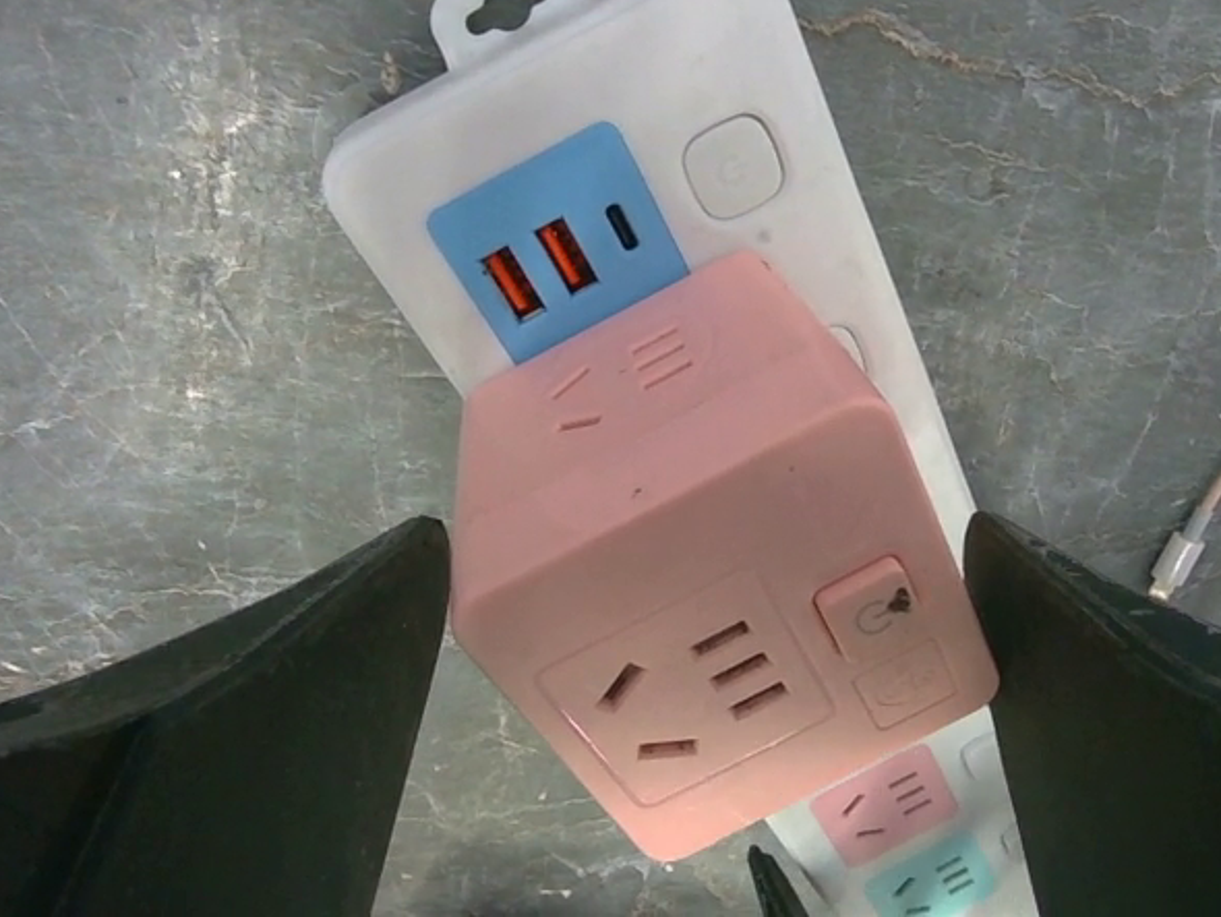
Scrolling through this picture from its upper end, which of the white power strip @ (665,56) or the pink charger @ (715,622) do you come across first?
the white power strip

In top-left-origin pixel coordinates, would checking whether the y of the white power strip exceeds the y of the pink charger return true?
no

